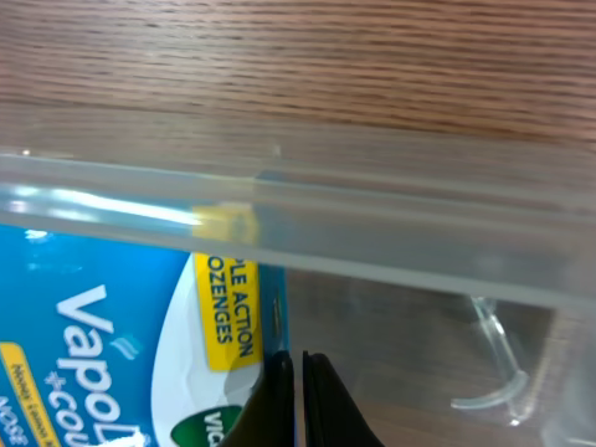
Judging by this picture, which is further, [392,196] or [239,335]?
[392,196]

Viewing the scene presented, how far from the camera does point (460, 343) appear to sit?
15.1 cm

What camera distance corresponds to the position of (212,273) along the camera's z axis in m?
0.09

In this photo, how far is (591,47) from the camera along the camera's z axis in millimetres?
106

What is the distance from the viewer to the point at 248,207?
150 mm

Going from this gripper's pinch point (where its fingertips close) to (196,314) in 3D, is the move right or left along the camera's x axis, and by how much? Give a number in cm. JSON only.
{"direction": "left", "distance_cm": 2.5}

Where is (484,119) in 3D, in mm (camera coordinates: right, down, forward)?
(57, -31, 120)

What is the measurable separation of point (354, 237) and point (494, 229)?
0.05 meters

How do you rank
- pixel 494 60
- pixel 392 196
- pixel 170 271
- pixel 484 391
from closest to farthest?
pixel 170 271 → pixel 494 60 → pixel 392 196 → pixel 484 391

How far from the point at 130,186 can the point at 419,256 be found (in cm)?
11.5

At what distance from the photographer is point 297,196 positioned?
143 millimetres

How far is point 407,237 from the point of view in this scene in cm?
13.8

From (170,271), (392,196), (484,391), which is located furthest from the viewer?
(484,391)

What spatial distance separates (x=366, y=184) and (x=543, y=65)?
0.06 metres

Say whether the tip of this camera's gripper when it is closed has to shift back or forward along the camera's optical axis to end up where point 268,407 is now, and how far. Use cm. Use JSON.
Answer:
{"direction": "back", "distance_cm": 3.0}

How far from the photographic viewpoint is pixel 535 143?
11.9 centimetres

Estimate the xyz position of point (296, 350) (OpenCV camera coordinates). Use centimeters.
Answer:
(-0.1, 5.4, 17.0)

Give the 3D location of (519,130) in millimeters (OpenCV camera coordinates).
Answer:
(67, -28, 119)

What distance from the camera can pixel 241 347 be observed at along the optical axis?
0.09m

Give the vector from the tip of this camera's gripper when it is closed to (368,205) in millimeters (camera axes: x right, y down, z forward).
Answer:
(22, -41, 43)

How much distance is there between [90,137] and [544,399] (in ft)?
0.66

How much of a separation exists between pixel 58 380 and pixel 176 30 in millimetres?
110

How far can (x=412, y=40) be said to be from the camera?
117 millimetres

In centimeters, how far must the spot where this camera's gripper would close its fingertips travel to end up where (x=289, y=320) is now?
7.1

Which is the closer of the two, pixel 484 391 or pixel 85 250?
pixel 85 250

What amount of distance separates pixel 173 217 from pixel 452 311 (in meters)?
0.11

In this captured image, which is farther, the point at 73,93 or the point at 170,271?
the point at 73,93
